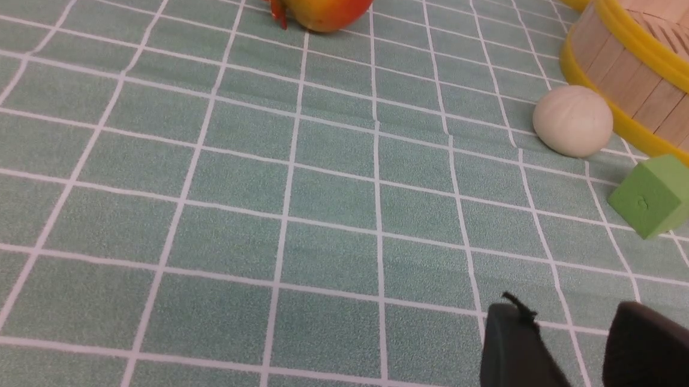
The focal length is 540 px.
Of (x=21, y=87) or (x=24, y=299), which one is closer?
(x=24, y=299)

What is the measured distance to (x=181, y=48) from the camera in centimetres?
32.3

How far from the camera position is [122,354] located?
0.189 meters

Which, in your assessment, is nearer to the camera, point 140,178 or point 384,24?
point 140,178

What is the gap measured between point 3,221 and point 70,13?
0.158 m

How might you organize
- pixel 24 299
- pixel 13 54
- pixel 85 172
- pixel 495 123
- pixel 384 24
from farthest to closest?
pixel 384 24 → pixel 495 123 → pixel 13 54 → pixel 85 172 → pixel 24 299

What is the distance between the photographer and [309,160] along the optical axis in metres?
0.285

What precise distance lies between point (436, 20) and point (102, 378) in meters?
0.361

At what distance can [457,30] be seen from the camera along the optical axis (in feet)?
1.431

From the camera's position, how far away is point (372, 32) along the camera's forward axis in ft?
1.304

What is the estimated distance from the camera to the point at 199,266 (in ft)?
0.731

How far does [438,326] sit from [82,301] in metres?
0.141

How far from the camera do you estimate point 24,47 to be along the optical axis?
0.288 metres

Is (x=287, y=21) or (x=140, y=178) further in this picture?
(x=287, y=21)

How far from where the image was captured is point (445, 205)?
0.290m

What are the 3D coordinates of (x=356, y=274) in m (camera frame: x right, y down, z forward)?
(0.005, 0.036, 0.241)

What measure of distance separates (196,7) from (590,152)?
0.273m

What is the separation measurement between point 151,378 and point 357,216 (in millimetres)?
120

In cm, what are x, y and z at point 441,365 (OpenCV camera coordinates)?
(4.0, 7.1, 22.0)

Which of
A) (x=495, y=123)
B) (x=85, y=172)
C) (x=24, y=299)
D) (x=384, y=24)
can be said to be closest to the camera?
(x=24, y=299)

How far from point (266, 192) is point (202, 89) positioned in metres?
0.081

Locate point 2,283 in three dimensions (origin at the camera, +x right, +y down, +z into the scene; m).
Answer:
(-0.122, 0.032, 0.196)

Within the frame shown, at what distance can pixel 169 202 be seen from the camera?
242 mm
